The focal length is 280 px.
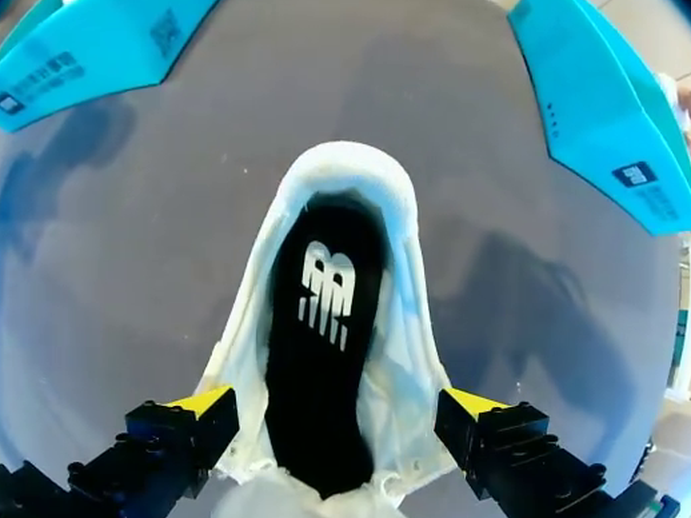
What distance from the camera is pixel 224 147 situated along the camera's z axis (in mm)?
194

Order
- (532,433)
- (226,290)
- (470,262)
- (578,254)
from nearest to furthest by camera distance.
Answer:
(532,433), (226,290), (470,262), (578,254)

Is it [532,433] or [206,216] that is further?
[206,216]

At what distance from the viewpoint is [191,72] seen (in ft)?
0.644

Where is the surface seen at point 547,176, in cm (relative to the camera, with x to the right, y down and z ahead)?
(21.5, -9.4, 23.6)

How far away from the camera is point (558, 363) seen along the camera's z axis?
22.0 centimetres

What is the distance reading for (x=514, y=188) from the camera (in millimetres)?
226

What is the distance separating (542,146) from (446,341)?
0.795 feet

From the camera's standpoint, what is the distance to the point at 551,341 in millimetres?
220

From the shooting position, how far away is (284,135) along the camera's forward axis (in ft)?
0.660

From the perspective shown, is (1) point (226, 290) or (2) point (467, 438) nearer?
(2) point (467, 438)

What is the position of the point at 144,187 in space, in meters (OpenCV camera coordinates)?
(-0.163, -0.064, 0.183)

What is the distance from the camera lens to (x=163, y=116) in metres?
0.189

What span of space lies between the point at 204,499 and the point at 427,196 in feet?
1.095

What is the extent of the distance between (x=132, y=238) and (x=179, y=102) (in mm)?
128

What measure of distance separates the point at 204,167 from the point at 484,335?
0.263m

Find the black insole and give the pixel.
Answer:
[319,350]

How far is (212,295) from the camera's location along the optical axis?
184 millimetres
